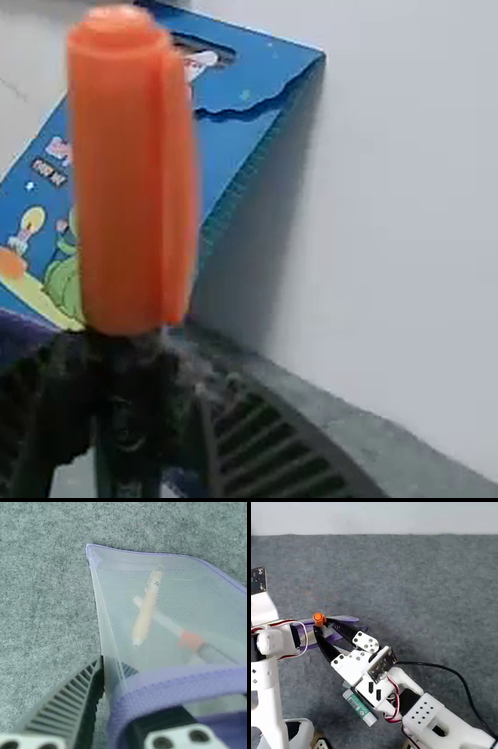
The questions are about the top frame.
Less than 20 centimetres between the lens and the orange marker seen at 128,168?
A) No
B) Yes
B)
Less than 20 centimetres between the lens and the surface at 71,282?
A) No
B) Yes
A)
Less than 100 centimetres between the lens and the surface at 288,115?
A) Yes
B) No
A)
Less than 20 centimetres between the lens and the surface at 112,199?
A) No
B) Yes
B)
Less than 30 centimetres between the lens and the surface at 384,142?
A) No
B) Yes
A)
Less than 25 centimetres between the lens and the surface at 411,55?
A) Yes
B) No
B)
